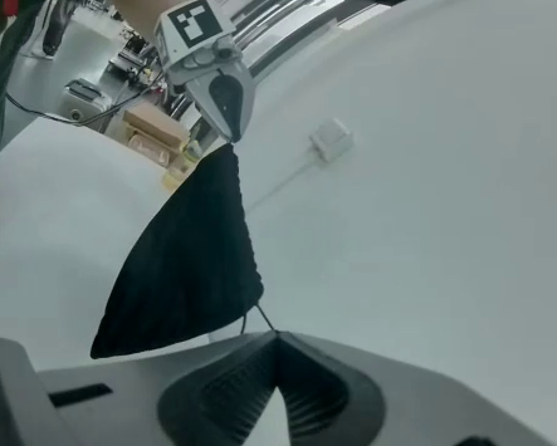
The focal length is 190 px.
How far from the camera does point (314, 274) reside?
40.6cm

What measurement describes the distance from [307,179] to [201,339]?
0.498 meters

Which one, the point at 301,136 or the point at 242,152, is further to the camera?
the point at 242,152

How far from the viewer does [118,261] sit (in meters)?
0.351

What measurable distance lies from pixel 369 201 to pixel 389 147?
0.455 feet

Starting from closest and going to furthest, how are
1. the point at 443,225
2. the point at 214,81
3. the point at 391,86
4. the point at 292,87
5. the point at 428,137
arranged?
the point at 214,81 < the point at 443,225 < the point at 428,137 < the point at 391,86 < the point at 292,87

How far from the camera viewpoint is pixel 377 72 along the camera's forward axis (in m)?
0.430

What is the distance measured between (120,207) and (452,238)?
764mm

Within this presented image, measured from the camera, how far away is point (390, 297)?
315 millimetres

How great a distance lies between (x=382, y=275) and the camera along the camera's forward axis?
33.3 cm

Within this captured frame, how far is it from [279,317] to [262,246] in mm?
185

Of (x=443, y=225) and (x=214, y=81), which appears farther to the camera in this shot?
(x=443, y=225)

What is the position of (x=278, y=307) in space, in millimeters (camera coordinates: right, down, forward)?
(0, 203, 431)

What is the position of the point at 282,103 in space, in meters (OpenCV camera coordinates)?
(0.012, -0.405, 0.587)

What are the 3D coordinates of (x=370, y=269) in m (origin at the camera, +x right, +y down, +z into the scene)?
(0.184, 0.092, 0.349)

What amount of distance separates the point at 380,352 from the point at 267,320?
258 mm

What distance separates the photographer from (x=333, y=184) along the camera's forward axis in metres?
0.435

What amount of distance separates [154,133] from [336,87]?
2.382 ft

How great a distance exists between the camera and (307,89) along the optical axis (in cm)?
54.9

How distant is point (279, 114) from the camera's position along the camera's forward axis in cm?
58.4

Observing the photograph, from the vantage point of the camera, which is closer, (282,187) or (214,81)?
(214,81)

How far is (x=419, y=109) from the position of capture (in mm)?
355

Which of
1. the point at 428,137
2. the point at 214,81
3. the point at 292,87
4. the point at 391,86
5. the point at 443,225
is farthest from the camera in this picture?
the point at 292,87
